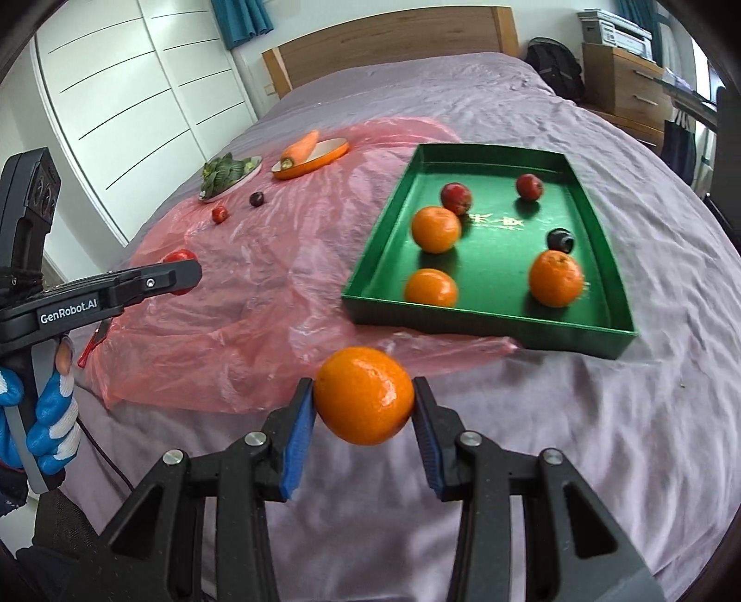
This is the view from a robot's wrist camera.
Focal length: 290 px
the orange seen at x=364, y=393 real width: 3.9 cm
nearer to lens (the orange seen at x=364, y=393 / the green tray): The orange
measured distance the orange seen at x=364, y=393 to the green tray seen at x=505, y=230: 23.6 cm
